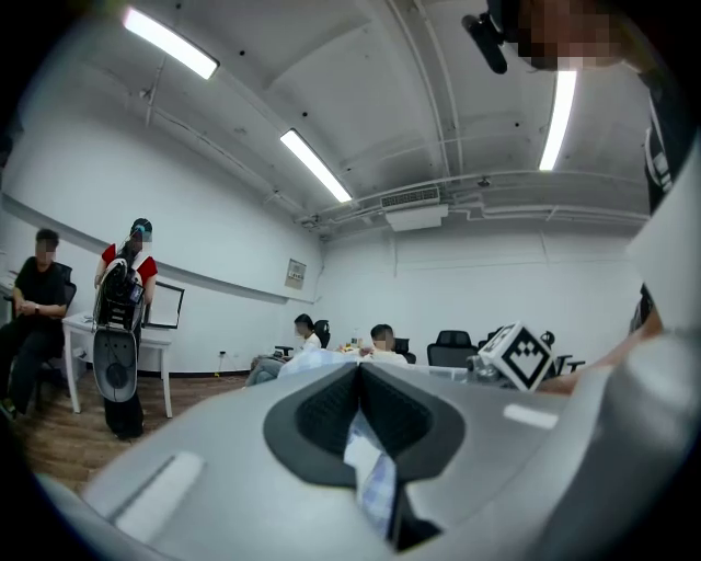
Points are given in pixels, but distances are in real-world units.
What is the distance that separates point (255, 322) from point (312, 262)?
1696 millimetres

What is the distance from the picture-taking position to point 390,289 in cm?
285.2

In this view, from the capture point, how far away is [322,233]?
3728mm

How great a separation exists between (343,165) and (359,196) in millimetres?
738

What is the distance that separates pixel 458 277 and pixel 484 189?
146.6 centimetres

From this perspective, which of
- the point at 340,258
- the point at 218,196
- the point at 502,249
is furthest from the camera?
the point at 340,258

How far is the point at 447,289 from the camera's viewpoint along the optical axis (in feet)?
7.93

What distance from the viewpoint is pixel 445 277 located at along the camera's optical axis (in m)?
2.48

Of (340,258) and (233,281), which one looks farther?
(340,258)

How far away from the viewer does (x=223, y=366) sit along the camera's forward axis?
195.2 centimetres

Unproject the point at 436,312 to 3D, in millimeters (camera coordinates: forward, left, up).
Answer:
(2410, -1303, -510)

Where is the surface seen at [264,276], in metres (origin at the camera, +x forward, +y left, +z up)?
(2.603, 1.507, 0.063)

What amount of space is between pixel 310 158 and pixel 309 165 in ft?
0.36

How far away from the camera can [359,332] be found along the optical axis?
288.4cm

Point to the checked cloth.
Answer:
[374, 473]

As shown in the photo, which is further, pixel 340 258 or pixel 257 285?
pixel 340 258

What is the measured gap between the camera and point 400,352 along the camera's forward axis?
1.51 meters

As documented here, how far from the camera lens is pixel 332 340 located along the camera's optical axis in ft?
10.12
